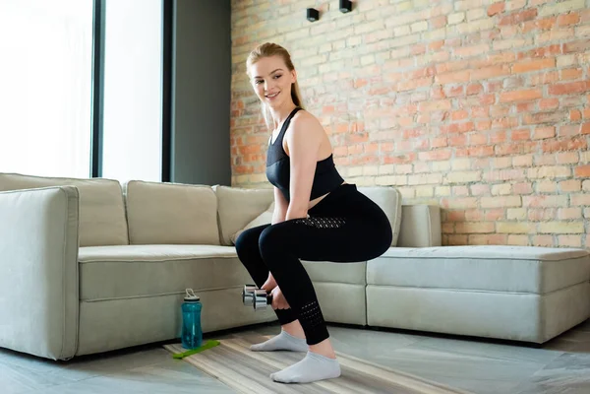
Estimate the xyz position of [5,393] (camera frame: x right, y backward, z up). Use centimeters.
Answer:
(-88, -180, -60)

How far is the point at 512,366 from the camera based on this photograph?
2.22 m

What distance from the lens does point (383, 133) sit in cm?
397

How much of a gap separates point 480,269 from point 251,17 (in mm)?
3124

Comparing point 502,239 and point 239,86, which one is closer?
point 502,239

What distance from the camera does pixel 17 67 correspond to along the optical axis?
13.4ft

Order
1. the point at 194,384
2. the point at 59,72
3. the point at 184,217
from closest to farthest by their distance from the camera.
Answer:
the point at 194,384
the point at 184,217
the point at 59,72

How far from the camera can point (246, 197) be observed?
3.80m

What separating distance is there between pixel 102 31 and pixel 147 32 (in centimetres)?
41

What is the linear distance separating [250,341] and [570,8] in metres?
2.52

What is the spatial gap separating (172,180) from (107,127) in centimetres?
62

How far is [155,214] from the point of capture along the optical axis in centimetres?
332

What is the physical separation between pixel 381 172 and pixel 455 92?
709mm

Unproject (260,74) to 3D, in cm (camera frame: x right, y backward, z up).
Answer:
(-13, -220, 45)

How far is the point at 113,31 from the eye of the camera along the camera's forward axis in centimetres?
447

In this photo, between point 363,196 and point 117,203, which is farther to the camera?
point 117,203

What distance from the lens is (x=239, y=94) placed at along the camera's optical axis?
16.2 ft

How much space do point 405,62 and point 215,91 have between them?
1704mm

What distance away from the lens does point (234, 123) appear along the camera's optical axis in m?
4.98

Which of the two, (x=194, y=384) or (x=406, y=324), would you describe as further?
(x=406, y=324)

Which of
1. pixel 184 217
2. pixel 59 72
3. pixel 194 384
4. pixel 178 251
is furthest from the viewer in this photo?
pixel 59 72

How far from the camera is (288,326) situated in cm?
239

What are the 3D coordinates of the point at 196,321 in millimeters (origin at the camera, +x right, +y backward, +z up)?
(-417, -2506, -525)
